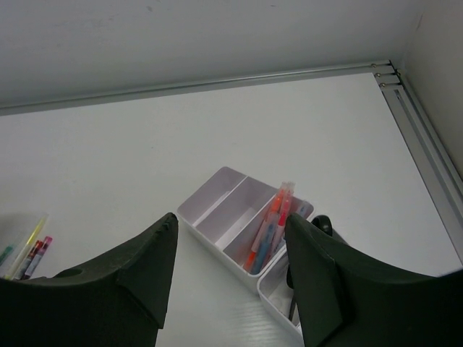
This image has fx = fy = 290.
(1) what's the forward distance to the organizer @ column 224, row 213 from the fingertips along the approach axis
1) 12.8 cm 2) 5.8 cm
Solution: 1
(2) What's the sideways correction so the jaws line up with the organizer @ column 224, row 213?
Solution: 1.0 cm left
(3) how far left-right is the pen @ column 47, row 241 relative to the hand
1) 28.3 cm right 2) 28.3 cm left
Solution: 2
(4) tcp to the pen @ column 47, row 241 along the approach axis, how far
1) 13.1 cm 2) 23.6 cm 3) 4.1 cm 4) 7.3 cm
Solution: 1
